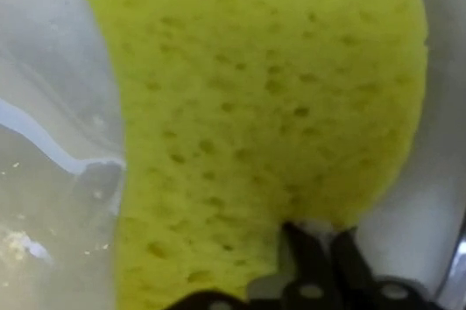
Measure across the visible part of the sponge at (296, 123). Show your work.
Actual size ~ 7.1 cm
Endpoints: (126, 144), (421, 108)
Size in the image = sqrt((421 - 126)**2 + (144 - 108)**2) = 297 px
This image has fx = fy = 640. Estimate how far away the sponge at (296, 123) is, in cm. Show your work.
Depth = focal length * actual size / size in the image = 640 * 7.1 / 297 = 15.3 cm
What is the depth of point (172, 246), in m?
0.167
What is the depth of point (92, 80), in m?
0.170
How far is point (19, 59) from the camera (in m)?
0.169
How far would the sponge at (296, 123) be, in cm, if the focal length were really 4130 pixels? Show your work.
Depth = focal length * actual size / size in the image = 4130 * 7.1 / 297 = 98.7 cm
